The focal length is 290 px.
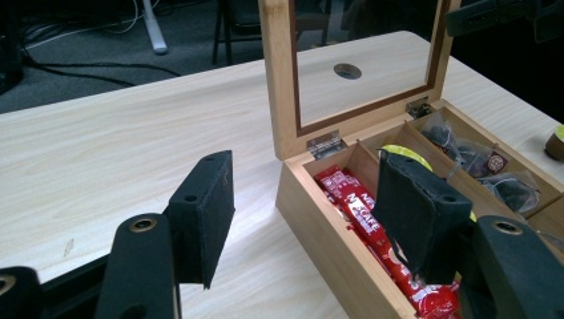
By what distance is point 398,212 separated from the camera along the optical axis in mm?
89

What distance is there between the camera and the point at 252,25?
108.6 centimetres

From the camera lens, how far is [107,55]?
1.518m

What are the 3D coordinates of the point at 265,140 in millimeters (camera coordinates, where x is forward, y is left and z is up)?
(373, 21, 25)

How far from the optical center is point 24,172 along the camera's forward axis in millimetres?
302

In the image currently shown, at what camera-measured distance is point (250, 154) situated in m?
0.353

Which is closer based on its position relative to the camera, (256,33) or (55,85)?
(256,33)

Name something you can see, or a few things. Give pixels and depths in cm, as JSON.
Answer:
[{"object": "box wall", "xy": [333, 225], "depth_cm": 21.9}]

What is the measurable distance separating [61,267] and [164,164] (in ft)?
0.436

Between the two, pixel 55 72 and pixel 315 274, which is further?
pixel 55 72

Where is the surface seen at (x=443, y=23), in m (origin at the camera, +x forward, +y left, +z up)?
(0.301, -0.170, 0.143)

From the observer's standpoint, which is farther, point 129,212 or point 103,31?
point 103,31

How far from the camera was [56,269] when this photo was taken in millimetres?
245

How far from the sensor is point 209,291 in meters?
0.247

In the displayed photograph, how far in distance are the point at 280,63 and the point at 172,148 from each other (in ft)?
0.632

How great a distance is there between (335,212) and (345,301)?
8.0cm

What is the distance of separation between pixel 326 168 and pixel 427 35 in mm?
187

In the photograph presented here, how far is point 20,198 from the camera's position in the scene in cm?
28.3
